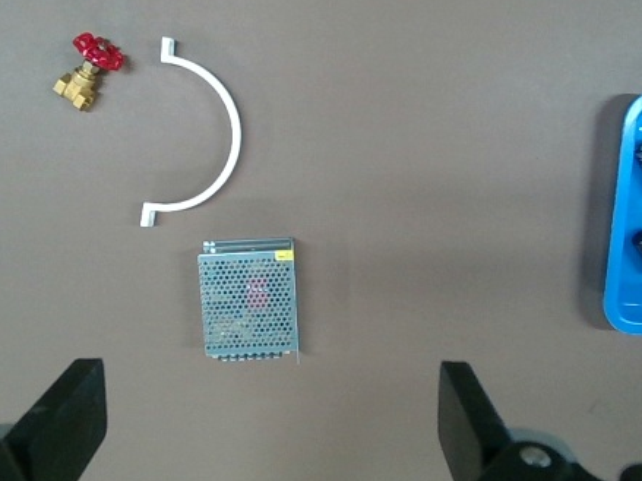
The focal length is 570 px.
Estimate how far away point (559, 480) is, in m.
0.10
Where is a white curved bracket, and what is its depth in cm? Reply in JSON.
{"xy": [167, 53], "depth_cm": 57.8}
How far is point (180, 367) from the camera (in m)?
0.63
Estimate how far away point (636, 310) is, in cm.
62.5
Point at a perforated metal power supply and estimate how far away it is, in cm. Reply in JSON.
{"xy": [246, 274], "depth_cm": 58.7}
